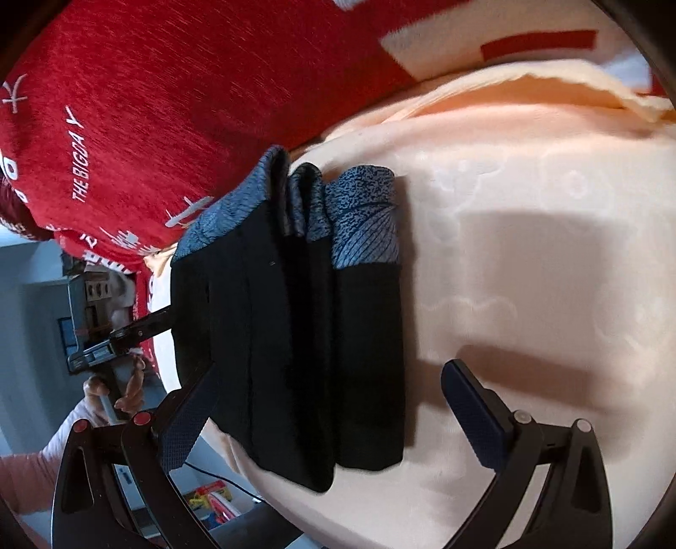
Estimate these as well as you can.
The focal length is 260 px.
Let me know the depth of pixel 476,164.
111 millimetres

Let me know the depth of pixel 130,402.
234 millimetres

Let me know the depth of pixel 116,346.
177 millimetres

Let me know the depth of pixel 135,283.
1095 millimetres

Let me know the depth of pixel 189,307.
224 millimetres

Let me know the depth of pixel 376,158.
145 millimetres

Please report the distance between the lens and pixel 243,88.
106 millimetres

